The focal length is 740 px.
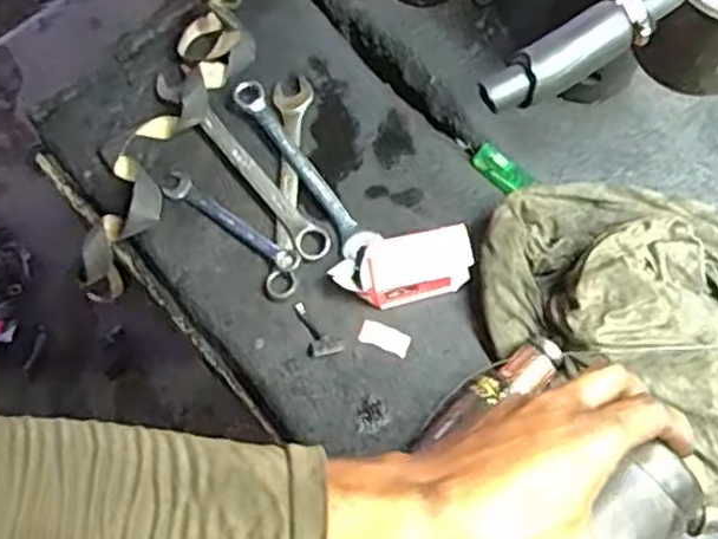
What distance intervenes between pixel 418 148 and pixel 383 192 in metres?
0.051

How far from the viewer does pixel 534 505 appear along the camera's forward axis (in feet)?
1.039

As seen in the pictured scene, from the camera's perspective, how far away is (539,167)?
63.5 cm

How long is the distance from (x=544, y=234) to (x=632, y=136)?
0.478ft

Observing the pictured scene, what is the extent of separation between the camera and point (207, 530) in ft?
1.020

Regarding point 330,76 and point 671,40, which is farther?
point 330,76

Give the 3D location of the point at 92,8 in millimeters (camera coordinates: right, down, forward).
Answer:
(-613, -602, 1746)

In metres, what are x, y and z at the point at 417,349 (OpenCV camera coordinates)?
(0.048, 0.065, 0.602)

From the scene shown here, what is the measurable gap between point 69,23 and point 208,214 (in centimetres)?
132.0

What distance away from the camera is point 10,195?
162.6cm

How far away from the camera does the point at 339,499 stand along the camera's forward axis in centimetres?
31.3

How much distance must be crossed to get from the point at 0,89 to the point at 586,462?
1.740 m

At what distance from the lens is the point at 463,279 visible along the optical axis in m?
0.616

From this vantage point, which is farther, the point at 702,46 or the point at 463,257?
the point at 463,257

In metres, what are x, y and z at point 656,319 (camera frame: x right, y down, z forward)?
(0.210, 0.036, 0.510)

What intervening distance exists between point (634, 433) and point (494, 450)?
0.218 ft

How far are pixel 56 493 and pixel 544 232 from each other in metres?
0.396

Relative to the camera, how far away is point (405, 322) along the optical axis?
2.006ft

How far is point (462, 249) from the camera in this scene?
0.580 m

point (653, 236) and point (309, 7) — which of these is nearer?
point (653, 236)

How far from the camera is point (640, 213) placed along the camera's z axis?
56.3cm

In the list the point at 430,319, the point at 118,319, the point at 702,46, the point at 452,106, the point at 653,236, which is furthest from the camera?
the point at 118,319

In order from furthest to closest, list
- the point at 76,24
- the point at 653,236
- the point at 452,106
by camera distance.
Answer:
the point at 76,24 → the point at 452,106 → the point at 653,236
